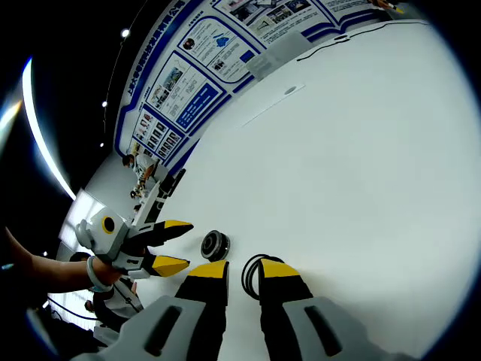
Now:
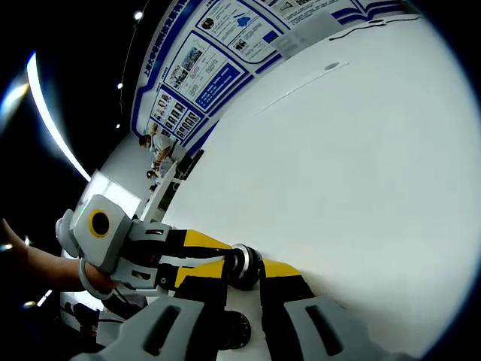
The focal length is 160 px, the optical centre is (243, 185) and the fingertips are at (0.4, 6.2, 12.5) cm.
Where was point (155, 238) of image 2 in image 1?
[146, 230]
